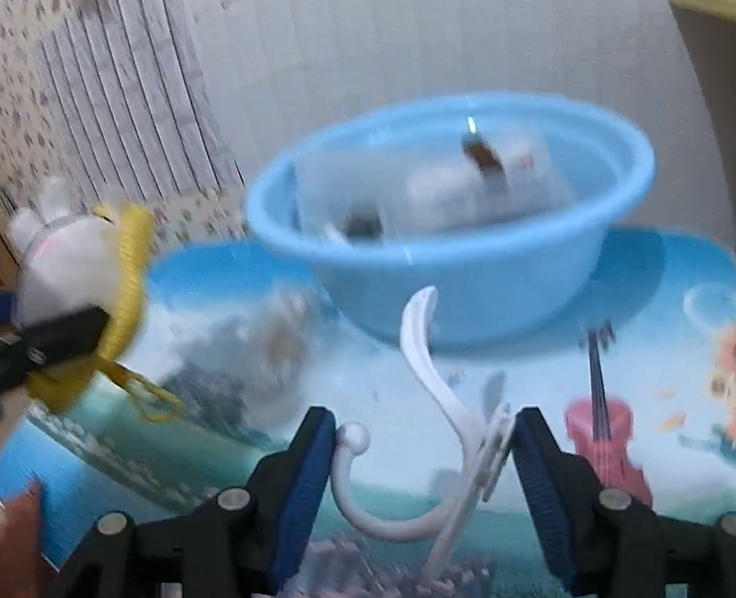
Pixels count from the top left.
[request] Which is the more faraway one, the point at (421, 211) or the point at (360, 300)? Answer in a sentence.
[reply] I'd go with the point at (360, 300).
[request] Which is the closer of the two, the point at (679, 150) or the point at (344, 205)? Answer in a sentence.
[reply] It looks like the point at (344, 205) is nearer.
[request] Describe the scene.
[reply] A gripper with two dark jaws is positioned around a white plastic hook above a colourfully printed surface. Behind it is a round tub with some items inside, and a white plush toy with yellow parts is on the left. The background includes a pale wall and a floral pattern.
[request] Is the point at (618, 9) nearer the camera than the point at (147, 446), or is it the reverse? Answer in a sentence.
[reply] The closer one is the point at (147, 446).
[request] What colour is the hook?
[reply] The hook is white.
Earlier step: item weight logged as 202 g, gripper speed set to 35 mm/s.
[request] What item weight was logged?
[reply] 202 g
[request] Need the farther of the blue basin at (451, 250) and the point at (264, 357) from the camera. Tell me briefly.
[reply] The point at (264, 357), I'd say.
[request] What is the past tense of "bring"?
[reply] Brought
